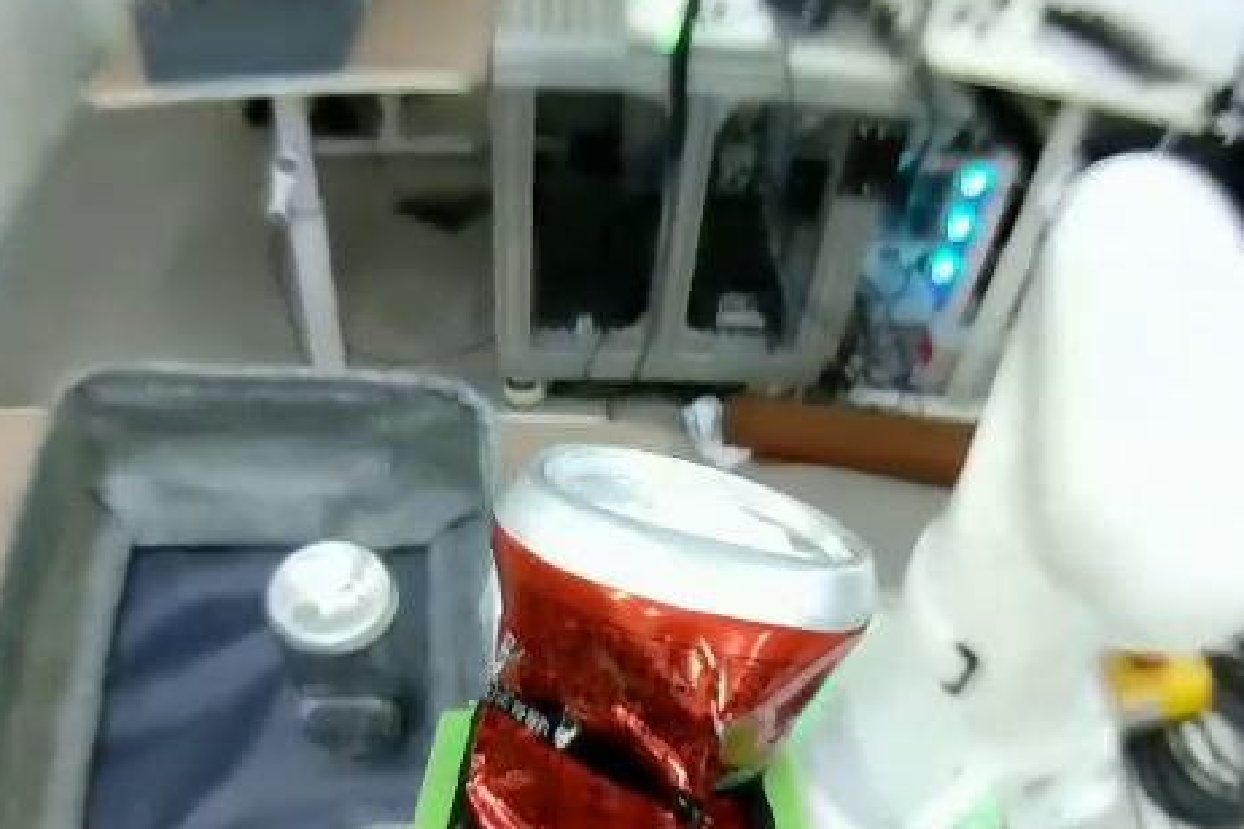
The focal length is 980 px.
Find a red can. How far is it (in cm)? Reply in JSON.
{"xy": [663, 612], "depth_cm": 11.6}
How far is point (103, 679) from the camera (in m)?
0.455
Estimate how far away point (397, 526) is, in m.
0.517
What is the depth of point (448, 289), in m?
2.034
